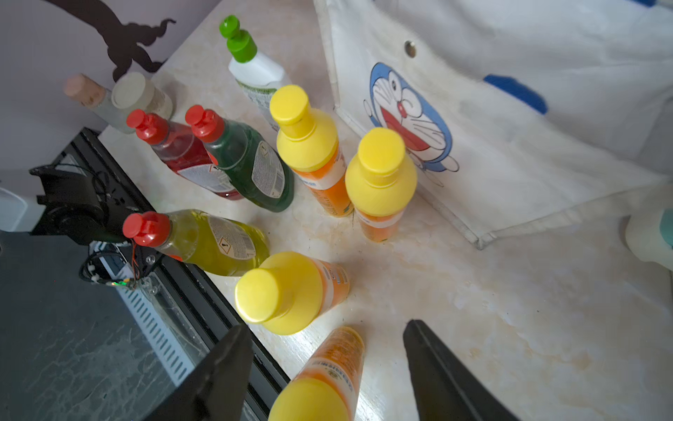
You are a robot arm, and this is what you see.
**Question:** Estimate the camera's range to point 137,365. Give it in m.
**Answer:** 0.384 meters.

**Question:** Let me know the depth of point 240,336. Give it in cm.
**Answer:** 8.8 centimeters.

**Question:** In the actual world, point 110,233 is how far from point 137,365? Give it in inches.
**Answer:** 8.1 inches.

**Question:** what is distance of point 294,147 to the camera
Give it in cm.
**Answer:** 18.9 centimeters.

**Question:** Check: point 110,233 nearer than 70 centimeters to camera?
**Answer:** Yes.

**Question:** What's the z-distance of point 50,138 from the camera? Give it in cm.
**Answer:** 53.5 centimeters.

